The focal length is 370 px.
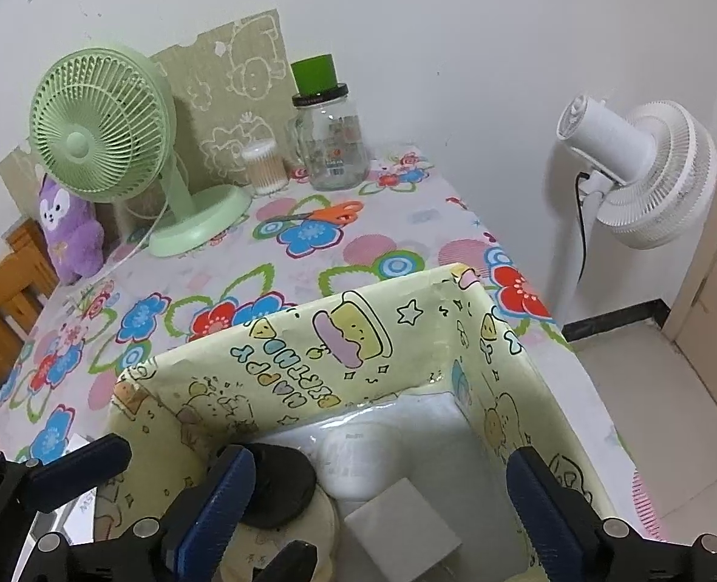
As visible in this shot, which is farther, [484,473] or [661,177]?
[661,177]

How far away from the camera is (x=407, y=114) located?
0.579 m

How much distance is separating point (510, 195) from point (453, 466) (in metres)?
0.640

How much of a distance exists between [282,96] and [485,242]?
404 millimetres

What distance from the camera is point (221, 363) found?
0.583ft

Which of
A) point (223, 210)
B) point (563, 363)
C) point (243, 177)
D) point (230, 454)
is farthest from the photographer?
point (243, 177)

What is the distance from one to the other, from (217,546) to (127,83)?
42.0 cm

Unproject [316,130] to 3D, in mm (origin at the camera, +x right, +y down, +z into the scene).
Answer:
(-56, -209, 450)

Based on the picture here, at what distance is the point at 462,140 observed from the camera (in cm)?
61.8

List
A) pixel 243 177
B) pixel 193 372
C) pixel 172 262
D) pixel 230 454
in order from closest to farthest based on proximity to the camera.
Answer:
1. pixel 230 454
2. pixel 193 372
3. pixel 172 262
4. pixel 243 177

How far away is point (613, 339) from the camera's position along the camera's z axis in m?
1.044

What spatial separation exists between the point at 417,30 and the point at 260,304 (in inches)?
19.22

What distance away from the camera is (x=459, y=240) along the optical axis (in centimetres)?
36.1

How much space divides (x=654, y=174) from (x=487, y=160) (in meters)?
0.309

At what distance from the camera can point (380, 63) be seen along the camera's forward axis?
1.705 ft

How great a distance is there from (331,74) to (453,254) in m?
0.275

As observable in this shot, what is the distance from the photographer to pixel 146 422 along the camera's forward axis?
0.169 m

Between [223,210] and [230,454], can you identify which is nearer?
[230,454]

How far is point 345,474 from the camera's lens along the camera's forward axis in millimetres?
179

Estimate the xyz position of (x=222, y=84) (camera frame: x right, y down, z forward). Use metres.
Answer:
(-0.215, -0.335, 0.501)

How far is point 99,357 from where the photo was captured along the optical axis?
352 mm

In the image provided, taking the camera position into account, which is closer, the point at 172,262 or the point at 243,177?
the point at 172,262

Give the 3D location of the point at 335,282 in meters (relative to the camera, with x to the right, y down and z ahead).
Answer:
(-0.021, -0.008, 0.346)
